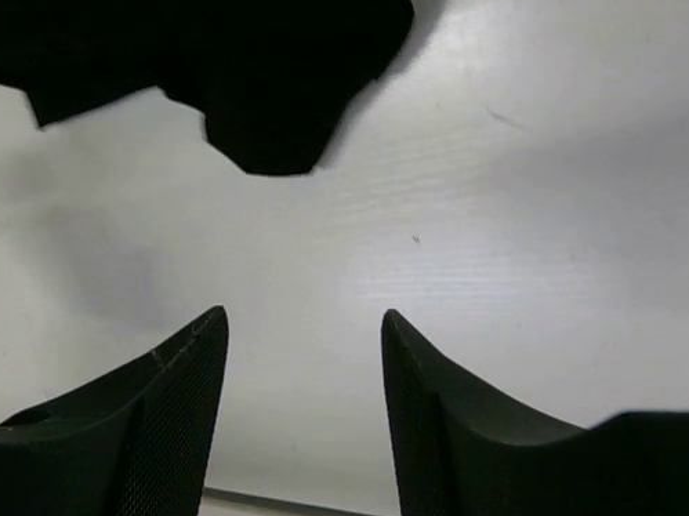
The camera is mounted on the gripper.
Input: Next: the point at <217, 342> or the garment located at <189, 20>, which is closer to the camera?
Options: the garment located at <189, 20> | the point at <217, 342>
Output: the point at <217, 342>
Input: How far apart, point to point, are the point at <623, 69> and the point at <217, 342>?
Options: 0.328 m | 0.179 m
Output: 0.179 m
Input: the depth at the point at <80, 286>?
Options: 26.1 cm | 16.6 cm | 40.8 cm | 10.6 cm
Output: 40.8 cm
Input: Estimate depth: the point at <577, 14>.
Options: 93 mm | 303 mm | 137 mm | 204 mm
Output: 204 mm
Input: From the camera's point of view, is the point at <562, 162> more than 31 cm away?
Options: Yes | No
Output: No
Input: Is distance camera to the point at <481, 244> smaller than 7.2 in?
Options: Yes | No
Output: No
